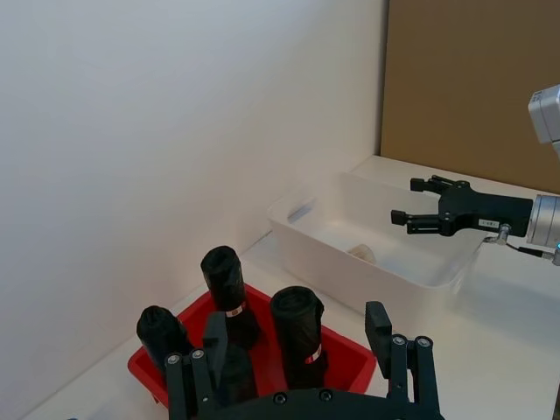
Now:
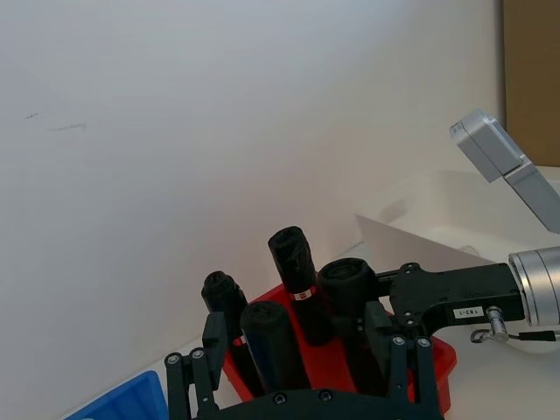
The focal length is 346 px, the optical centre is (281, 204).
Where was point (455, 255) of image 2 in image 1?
[367, 267]
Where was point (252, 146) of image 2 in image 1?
[166, 149]
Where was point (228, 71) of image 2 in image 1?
[142, 64]
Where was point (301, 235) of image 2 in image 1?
[235, 258]
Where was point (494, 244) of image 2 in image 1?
[379, 239]
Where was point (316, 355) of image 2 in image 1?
hidden
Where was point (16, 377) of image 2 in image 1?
out of view
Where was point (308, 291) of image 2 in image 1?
[239, 308]
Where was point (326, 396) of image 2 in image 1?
on the gripper
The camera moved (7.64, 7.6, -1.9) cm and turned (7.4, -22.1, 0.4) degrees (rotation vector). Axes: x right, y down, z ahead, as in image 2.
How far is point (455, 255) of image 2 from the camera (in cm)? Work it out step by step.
In image 1: (367, 267)
Lens distortion: small
Without the rotation = (367, 267) rotated by (-7.4, 22.1, -0.4) degrees = (541, 332)
Shift in x = 541 - 455 = 86 px
Pixels from centre = 541 - 281 = 260 px
Depth = (focal length * move right - pixels from centre * move ahead) / shift = (346 * 7.64 - 260 * (-1.9)) / 86 = (2643.44 - (-494)) / 86 = 3137.44 / 86 = 36.5 cm
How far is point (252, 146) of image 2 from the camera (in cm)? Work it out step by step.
In image 1: (166, 149)
Lens distortion: small
Without the rotation = (166, 149) rotated by (-7.4, 22.1, -0.4) degrees = (304, 197)
Shift in x = 304 - 252 = 52 px
Pixels from centre = 304 - 281 = 23 px
Depth = (focal length * move right - pixels from centre * move ahead) / shift = (346 * 7.64 - 23 * (-1.9)) / 52 = (2643.44 - (-43.7)) / 52 = 2687.14 / 52 = 51.7 cm
